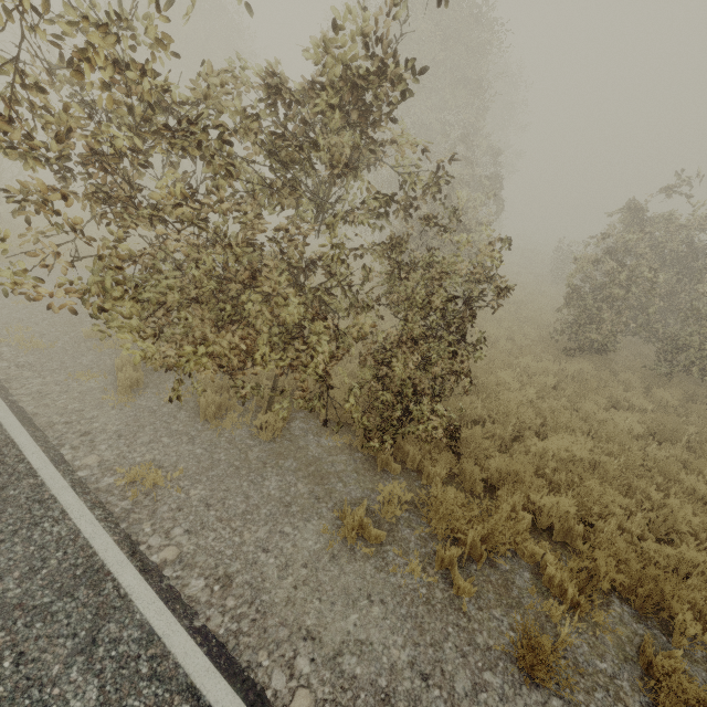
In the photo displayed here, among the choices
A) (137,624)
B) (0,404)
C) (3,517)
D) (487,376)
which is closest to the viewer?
(137,624)

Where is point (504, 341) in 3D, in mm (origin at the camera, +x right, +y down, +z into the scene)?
(4742, -365, 11117)

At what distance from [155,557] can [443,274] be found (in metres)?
4.86

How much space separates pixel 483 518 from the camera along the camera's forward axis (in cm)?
484

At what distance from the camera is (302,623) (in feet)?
11.5

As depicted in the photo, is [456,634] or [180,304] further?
[180,304]

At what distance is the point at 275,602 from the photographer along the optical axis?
363 centimetres

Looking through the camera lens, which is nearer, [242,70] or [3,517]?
[242,70]

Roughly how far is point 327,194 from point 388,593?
476 centimetres

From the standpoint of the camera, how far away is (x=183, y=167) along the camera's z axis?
23.7 m

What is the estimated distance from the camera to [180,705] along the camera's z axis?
272cm

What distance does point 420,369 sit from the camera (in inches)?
199

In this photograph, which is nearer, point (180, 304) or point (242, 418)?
point (180, 304)

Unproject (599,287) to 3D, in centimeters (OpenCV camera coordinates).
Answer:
(716, -192, 1030)

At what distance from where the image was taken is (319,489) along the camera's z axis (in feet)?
16.5

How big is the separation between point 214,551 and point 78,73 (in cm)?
441

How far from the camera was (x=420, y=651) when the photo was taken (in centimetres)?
345

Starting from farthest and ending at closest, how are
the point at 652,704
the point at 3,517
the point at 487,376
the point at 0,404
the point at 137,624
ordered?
the point at 487,376
the point at 0,404
the point at 3,517
the point at 652,704
the point at 137,624

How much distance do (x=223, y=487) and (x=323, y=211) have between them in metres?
3.94

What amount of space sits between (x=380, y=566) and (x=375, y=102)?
513 centimetres

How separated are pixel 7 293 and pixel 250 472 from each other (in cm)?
340

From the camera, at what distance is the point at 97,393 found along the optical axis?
618cm

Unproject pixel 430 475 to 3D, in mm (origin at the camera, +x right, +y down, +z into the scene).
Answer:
(1196, 1902, 5508)
